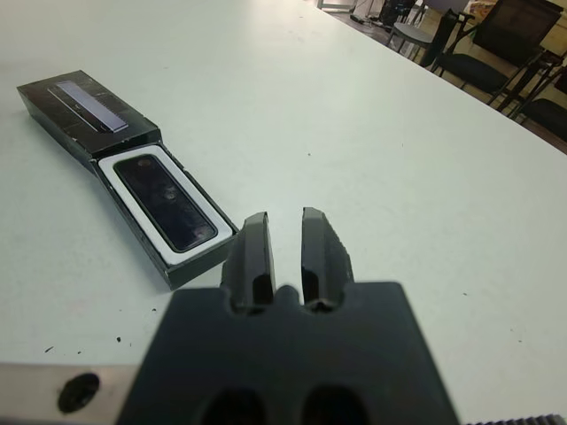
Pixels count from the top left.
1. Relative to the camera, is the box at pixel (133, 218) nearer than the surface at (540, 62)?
yes
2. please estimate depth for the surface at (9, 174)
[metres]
Looks like 0.19 metres.
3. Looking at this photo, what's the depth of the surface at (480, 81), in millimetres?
About 1974 millimetres.
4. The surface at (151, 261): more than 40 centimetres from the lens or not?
no
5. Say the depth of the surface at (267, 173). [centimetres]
Its depth is about 25 centimetres.
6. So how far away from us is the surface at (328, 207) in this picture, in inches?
The camera is 9 inches from the surface at (328, 207).
